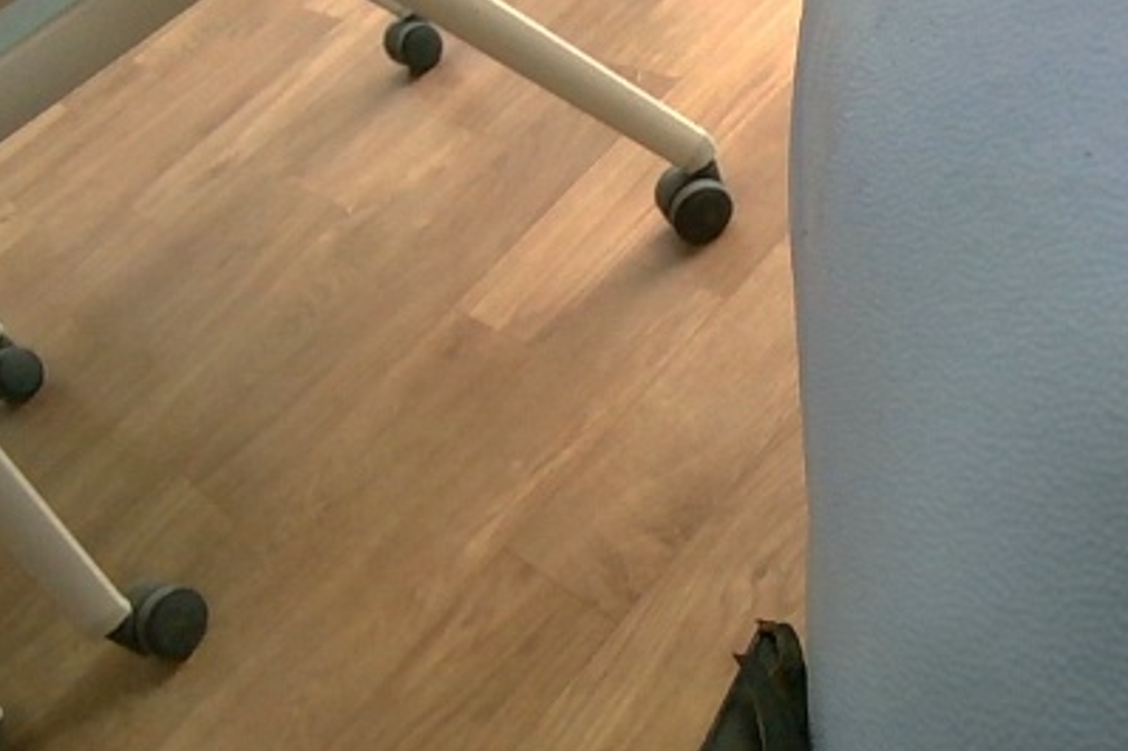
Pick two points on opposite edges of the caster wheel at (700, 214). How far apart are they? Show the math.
Physical size: about 5.5 cm
Edges: (679, 171), (713, 240)
Apparent size = sqrt((713 - 679)^2 + (240 - 171)^2) = 77 px
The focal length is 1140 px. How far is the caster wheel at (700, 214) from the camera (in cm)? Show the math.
Distance from the camera = focal length * physical size / apparent size = 1140 * 5.5 / 77 = 81.4 cm
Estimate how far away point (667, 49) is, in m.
1.02
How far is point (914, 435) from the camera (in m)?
0.07
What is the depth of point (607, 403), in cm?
77.7
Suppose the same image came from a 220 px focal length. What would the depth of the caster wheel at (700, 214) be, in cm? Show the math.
Distance from the camera = focal length * physical size / apparent size = 220 * 5.5 / 77 = 15.7 cm
